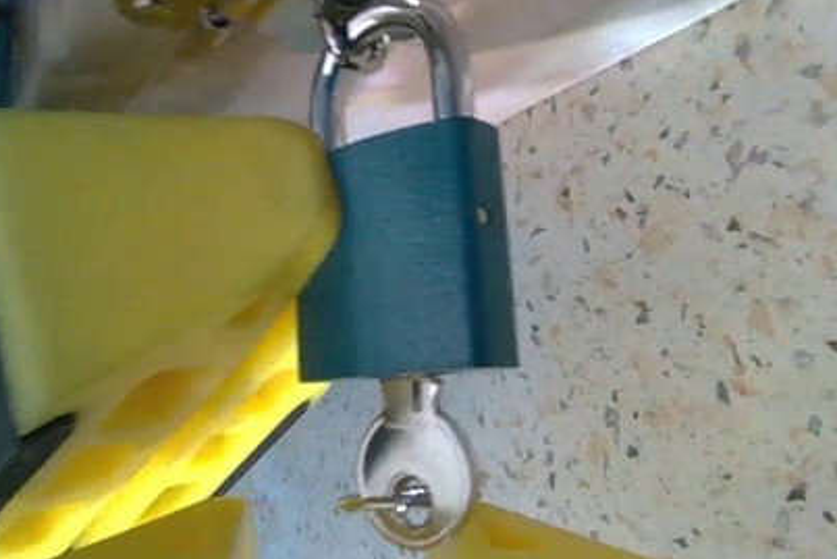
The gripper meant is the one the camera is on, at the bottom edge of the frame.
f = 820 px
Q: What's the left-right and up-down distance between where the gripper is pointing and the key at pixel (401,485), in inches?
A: 0.2 in right / 0.5 in up.
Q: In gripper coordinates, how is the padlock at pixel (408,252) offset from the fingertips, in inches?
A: 0.2 in right / 1.5 in up / 0.0 in back.
